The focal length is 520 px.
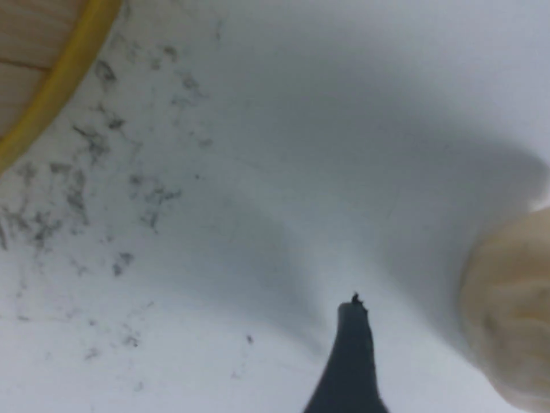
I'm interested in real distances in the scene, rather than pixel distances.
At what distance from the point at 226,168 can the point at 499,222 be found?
70 mm

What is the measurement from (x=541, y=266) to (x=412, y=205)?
0.032 meters

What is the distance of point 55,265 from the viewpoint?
13.2 cm

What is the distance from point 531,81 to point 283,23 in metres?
0.062

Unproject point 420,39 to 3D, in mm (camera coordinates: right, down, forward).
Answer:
(35, -40, 126)

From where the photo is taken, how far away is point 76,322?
0.438 ft

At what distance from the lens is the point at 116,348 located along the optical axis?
134mm

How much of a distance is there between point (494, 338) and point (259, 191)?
66 millimetres

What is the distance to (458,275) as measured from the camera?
0.432 feet

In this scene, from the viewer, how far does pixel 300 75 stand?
12.7 cm

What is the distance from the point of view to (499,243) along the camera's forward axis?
0.417 ft

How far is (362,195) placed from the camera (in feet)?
0.426

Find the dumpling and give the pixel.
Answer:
(529,304)

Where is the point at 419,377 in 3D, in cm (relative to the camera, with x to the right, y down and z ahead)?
(3.8, 4.5, 13.5)

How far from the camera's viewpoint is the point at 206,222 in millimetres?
131
